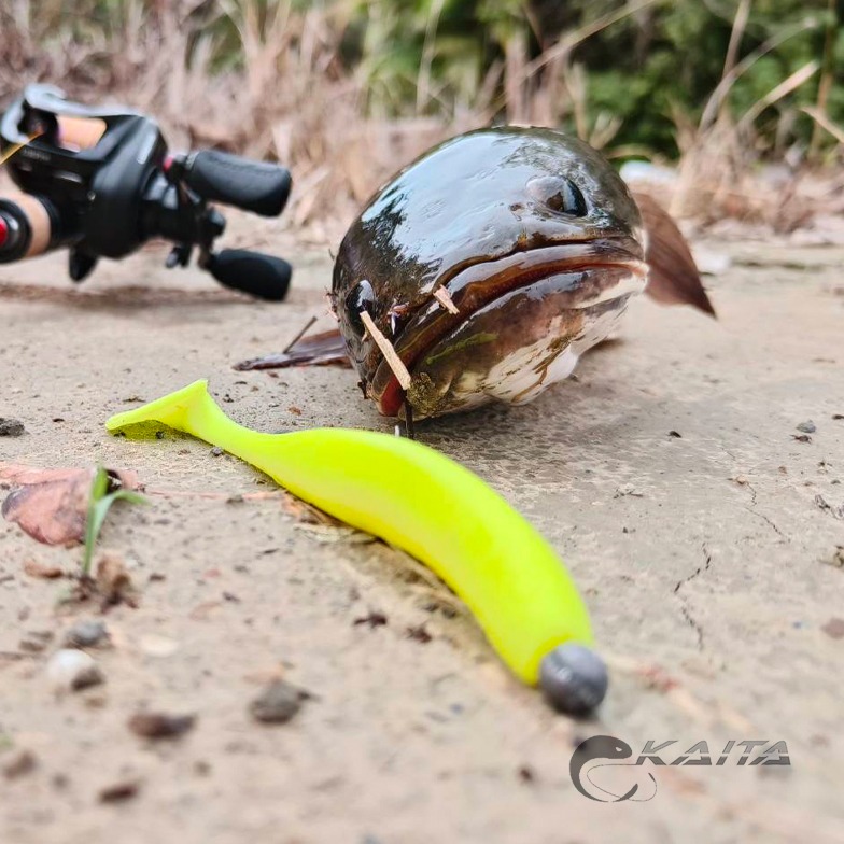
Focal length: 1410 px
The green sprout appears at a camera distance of 10 inches.
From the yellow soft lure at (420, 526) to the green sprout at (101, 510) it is 2 inches.
